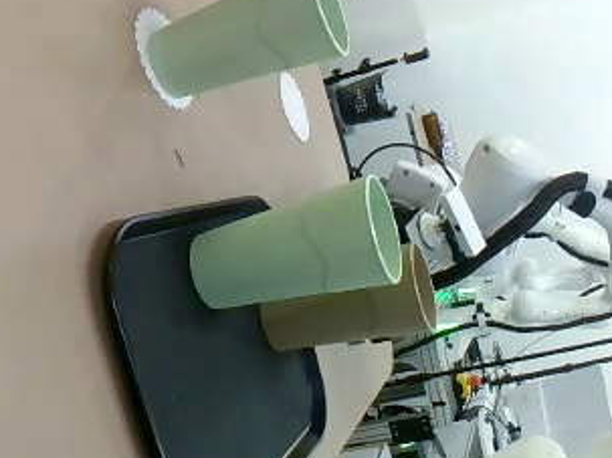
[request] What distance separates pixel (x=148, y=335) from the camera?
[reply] Roughly 20.0 in.
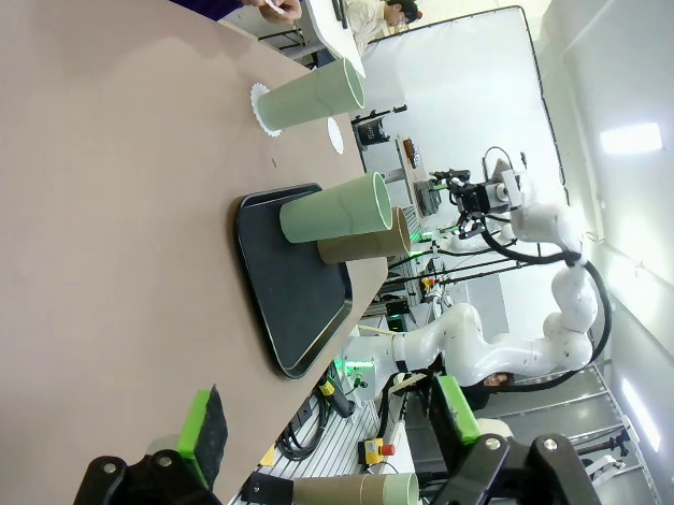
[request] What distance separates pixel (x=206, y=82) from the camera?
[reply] Roughly 18.6 in.
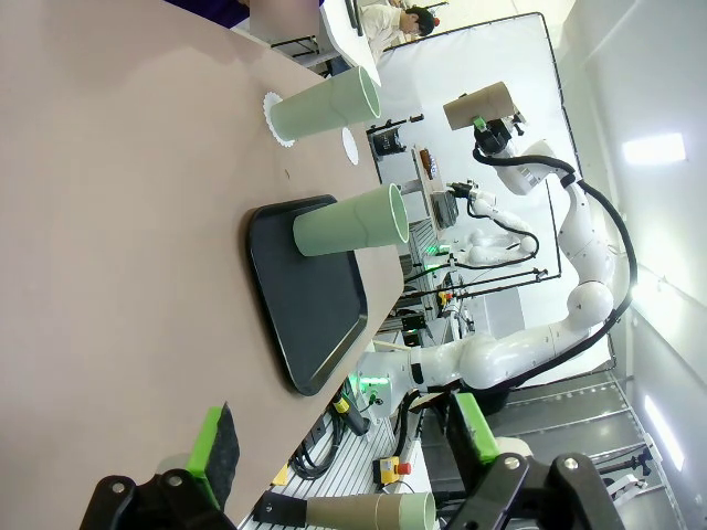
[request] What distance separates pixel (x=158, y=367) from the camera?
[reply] Roughly 12.4 in.
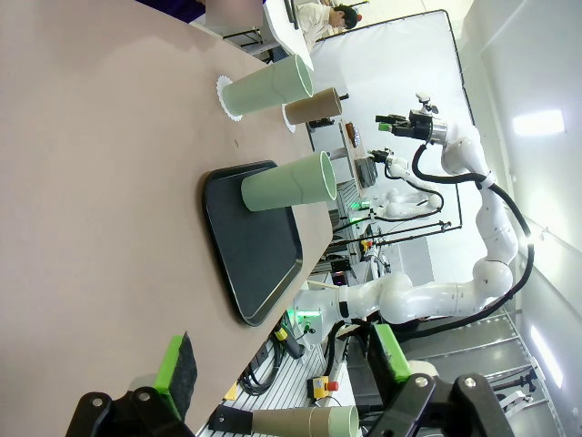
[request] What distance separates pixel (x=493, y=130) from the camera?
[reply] Roughly 133.6 in.
